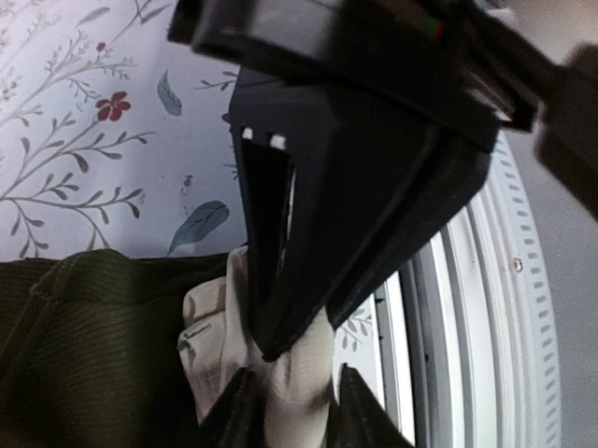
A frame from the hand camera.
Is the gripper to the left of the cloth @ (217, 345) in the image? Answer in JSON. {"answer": false}
